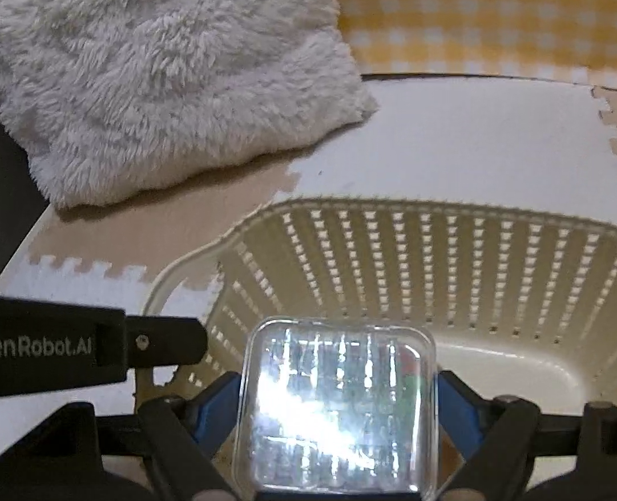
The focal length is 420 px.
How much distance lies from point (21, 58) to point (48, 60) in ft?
0.103

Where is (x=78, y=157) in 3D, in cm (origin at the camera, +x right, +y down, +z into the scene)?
(-21.6, -8.9, 35.0)

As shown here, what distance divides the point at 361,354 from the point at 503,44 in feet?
1.254

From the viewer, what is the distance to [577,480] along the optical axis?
50 millimetres

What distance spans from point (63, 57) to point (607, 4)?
488 mm

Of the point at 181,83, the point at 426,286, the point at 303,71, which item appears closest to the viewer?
the point at 426,286

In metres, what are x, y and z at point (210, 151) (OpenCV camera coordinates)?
(-0.083, -0.084, 0.347)

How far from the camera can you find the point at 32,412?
268mm

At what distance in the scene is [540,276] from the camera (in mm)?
172

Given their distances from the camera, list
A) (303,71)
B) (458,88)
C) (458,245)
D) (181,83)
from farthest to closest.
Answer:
1. (458,88)
2. (303,71)
3. (181,83)
4. (458,245)

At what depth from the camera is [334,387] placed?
132 mm

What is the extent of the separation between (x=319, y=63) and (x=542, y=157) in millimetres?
203

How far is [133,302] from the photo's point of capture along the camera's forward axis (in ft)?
1.031

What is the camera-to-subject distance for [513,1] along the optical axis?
0.319 m

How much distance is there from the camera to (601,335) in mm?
166

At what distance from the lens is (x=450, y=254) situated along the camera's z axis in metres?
0.184

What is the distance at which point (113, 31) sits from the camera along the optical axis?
11.21 inches

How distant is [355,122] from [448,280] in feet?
0.792

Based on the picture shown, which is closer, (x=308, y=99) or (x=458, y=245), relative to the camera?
(x=458, y=245)

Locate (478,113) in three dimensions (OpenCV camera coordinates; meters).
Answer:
(0.156, -0.131, 0.363)

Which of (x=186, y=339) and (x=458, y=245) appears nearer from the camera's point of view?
(x=186, y=339)

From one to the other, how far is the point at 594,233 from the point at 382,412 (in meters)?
0.109

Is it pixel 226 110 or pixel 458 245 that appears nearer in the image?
pixel 458 245
